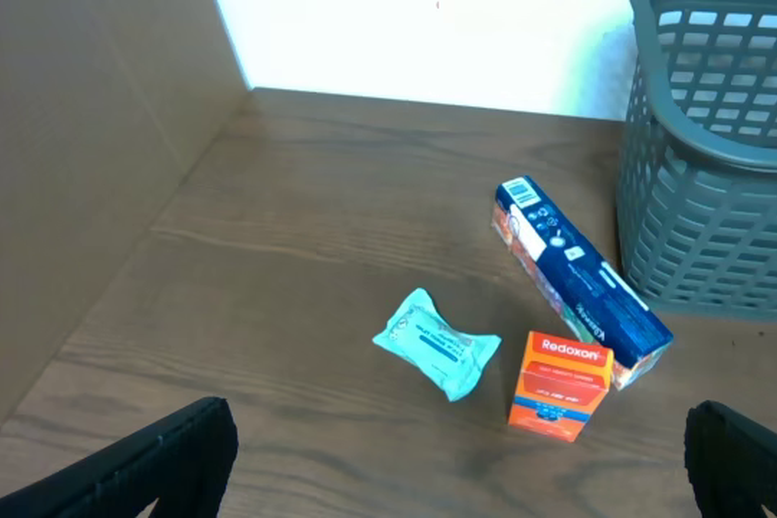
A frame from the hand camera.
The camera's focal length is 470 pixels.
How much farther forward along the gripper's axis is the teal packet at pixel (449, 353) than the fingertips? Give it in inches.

12.7

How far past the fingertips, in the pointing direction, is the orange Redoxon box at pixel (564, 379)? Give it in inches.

8.5

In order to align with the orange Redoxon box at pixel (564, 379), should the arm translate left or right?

right

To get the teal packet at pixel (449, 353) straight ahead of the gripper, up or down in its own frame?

down

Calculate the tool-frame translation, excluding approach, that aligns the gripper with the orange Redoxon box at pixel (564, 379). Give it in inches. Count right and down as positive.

(3.3, 6.8)

